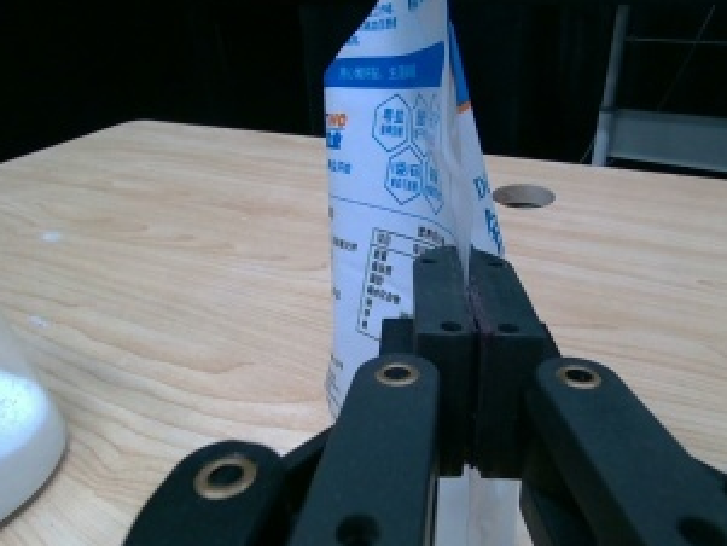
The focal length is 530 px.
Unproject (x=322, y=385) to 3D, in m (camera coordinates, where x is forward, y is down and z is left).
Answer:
(0.250, 0.053, 0.019)

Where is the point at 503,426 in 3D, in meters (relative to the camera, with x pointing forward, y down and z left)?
(0.080, 0.024, -0.022)

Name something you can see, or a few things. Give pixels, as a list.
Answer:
- bag (397, 167)

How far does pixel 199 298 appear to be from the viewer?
0.328m

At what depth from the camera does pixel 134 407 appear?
25.2 cm

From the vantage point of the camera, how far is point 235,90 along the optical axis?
136.0cm

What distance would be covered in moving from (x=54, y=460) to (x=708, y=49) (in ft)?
5.495

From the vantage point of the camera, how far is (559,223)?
1.190 ft

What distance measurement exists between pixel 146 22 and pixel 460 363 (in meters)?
1.285

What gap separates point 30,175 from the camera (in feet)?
1.838

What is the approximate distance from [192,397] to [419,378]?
0.678ft

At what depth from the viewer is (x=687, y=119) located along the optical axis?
4.417ft

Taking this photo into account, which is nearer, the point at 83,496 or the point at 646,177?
the point at 83,496

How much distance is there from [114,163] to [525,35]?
122.6 centimetres

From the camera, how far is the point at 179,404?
251mm

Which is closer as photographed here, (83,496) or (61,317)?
(83,496)

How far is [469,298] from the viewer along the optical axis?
0.092 meters

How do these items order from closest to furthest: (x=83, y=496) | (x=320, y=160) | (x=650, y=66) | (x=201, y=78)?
(x=83, y=496)
(x=320, y=160)
(x=201, y=78)
(x=650, y=66)
